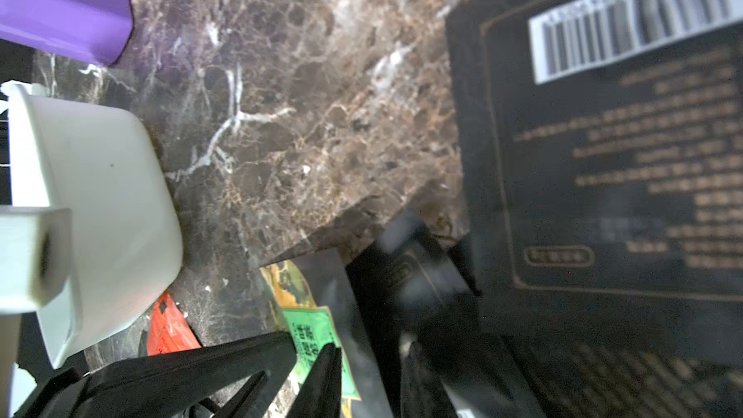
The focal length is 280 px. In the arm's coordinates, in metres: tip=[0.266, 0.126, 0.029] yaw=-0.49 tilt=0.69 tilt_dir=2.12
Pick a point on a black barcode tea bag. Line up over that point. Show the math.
Black barcode tea bag: pixel (621, 152)
Going straight down, the gripper lands at: (396, 325)
Gap right in the image ~ 0.060 m
Gap up in the image ~ 0.064 m
Image right, in the arm's axes = (cos(yaw), sin(yaw)) = (cos(-0.49), sin(-0.49)) = (0.882, -0.471)
Image up, in the arm's axes = (-sin(yaw), cos(yaw)) = (0.471, 0.882)
Move = gap right * image right + gap up * image up = 0.060 * (0.882, -0.471) + 0.064 * (0.471, 0.882) = (0.083, 0.028) m
Target = tip + move = (0.266, 0.126) + (0.083, 0.028) = (0.349, 0.154) m
Distance to move = sqrt(0.083**2 + 0.028**2) = 0.088 m
Lined up already (within 0.02 m)? 0.088 >= 0.02, so no
